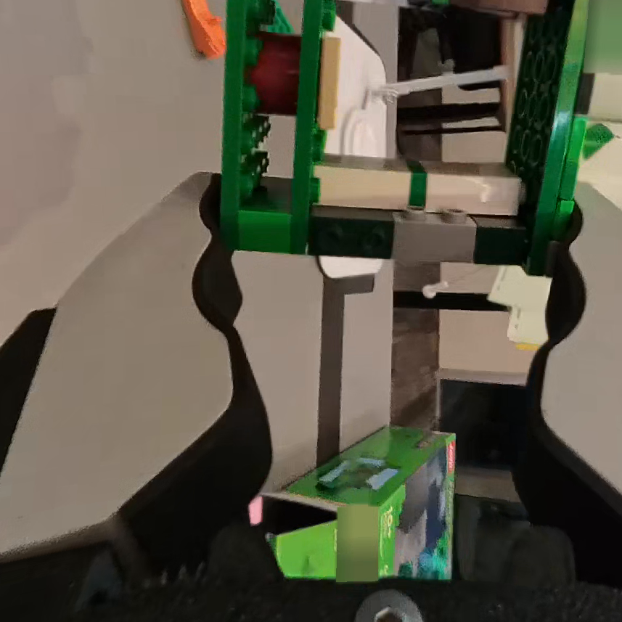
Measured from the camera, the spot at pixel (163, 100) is 30 centimeters away.
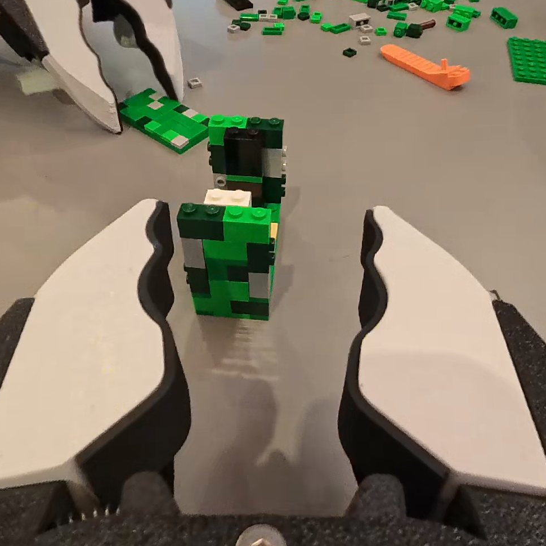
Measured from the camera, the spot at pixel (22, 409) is 7 centimeters away.
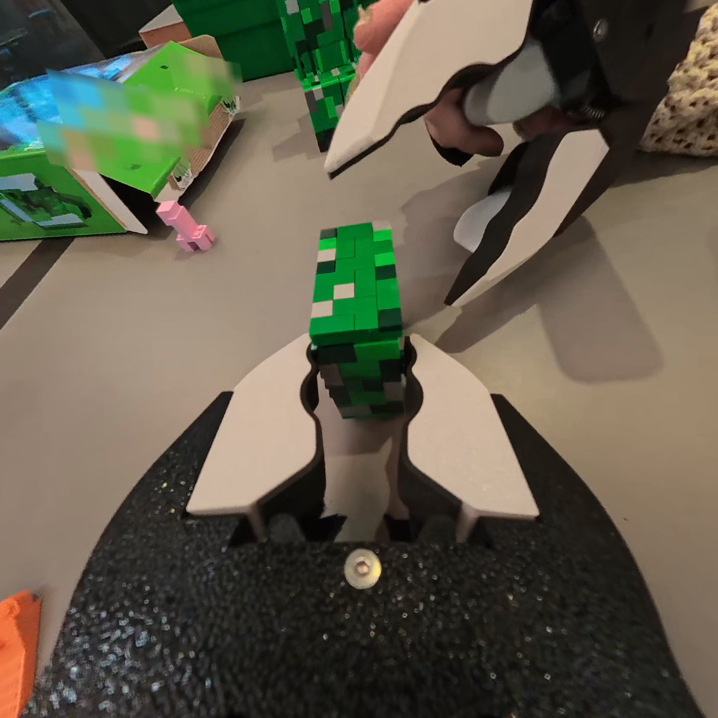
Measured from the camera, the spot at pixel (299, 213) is 26 centimeters away.
